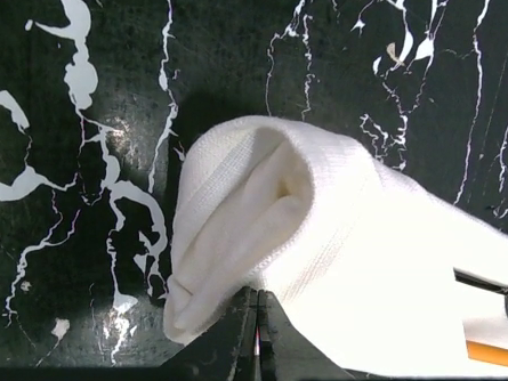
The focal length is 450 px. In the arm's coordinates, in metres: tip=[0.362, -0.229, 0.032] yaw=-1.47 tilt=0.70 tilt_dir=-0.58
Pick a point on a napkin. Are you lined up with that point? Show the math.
Napkin: at (289, 211)
Going straight down, the gripper lands at: (232, 278)
Error right in the image ≈ 0.000 m
Error up in the image ≈ 0.035 m
Image right, in the arm's axes = (cos(yaw), sin(yaw)) = (cos(-1.47), sin(-1.47)) = (0.101, -0.995)
Image up, in the arm's axes = (-sin(yaw), cos(yaw)) = (0.995, 0.101)
Move = error right × image right + error up × image up = 0.000 × (0.101, -0.995) + 0.035 × (0.995, 0.101) = (0.035, 0.004) m
Goal = tip + move = (0.362, -0.229) + (0.035, 0.004) = (0.397, -0.225) m
Length of the move = √(0.035² + 0.004²) = 0.035 m
Lined up (within 0.02 m)? 0.035 ≥ 0.02, so no
